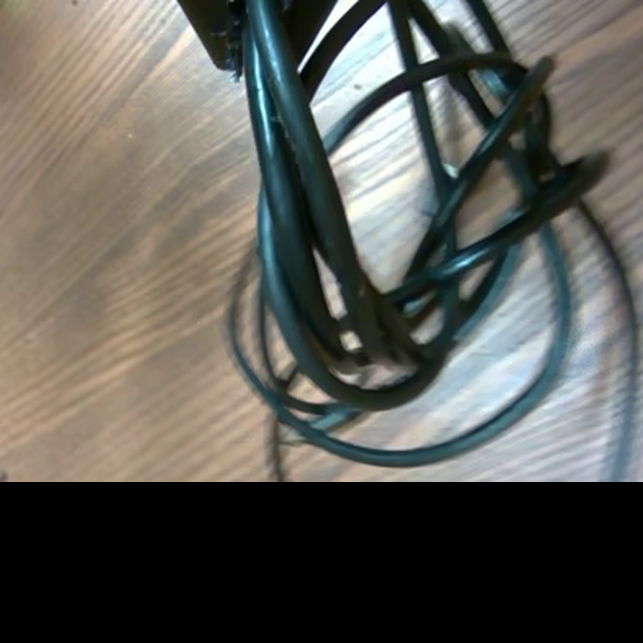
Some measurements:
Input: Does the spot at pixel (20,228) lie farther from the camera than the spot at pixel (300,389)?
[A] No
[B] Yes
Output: [B] Yes
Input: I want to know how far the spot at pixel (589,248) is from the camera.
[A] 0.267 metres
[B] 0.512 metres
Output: [A] 0.267 metres
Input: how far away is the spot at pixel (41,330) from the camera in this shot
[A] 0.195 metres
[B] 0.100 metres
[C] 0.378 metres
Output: [C] 0.378 metres
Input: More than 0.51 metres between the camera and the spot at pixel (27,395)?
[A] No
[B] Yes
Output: [A] No
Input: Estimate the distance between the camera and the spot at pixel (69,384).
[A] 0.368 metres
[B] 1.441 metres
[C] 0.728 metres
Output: [A] 0.368 metres
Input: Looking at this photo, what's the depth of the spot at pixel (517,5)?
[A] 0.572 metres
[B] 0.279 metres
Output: [B] 0.279 metres
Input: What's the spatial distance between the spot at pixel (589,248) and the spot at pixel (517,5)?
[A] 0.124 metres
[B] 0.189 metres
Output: [A] 0.124 metres
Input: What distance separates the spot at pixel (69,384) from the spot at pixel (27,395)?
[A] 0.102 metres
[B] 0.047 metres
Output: [B] 0.047 metres
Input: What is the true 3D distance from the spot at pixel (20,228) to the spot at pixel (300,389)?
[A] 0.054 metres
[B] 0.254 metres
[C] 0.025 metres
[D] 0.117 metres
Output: [B] 0.254 metres
